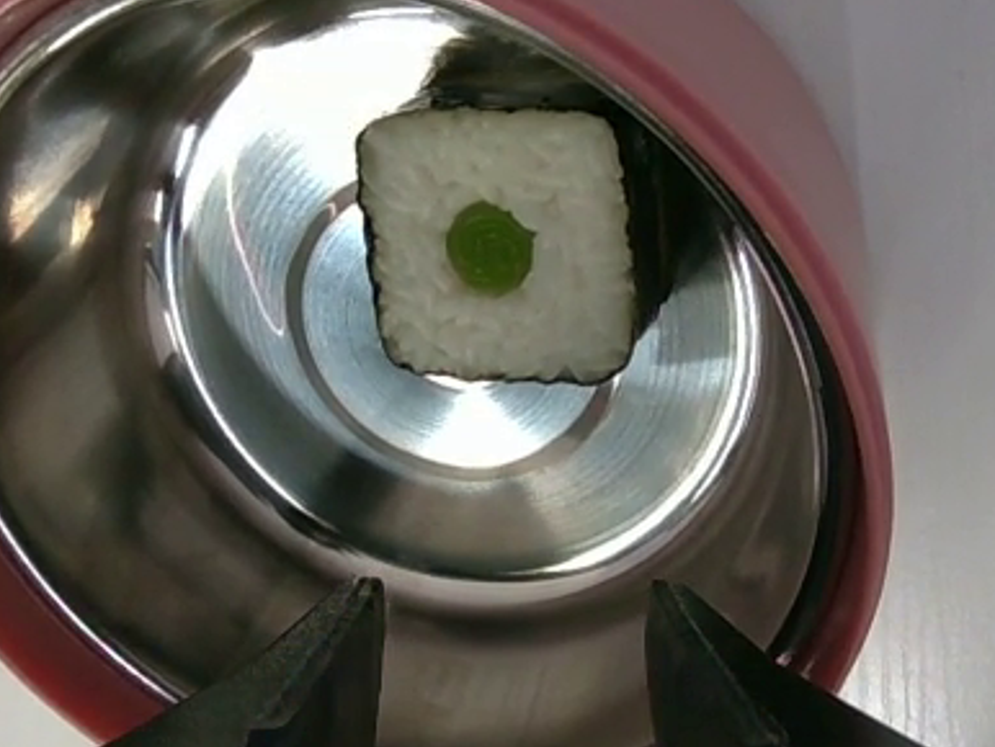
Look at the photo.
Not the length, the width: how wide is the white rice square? 0.039 m.
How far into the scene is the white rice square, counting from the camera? 0.140 m.
